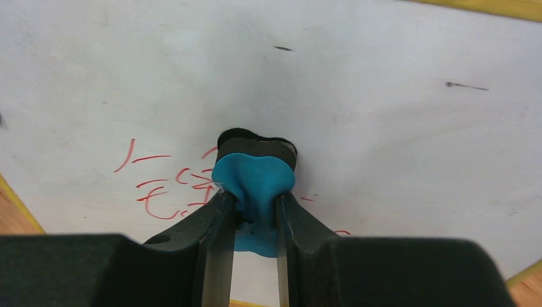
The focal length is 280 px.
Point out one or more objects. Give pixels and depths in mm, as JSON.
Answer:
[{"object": "small blue eraser", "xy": [254, 182], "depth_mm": 117}]

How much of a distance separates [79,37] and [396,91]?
0.441ft

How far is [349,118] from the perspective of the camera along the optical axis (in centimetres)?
12.1

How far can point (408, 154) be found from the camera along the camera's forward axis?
0.423 feet

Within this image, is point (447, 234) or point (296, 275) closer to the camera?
point (296, 275)

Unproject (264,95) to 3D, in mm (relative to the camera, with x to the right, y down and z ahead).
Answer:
(-2, -25, 120)

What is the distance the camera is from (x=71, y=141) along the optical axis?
154mm

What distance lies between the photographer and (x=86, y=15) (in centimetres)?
11.0

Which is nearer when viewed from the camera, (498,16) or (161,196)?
(498,16)

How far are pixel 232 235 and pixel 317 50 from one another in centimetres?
8.2

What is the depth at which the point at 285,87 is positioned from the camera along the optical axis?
11.7 centimetres

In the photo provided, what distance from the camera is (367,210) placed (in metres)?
0.157

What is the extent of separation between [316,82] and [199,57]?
4.9 centimetres

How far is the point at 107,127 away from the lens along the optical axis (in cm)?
14.4

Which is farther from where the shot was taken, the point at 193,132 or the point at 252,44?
the point at 193,132

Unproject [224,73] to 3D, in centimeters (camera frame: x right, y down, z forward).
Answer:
(-1.9, -3.3, 11.6)

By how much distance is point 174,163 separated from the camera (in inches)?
6.06

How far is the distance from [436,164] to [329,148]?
51mm
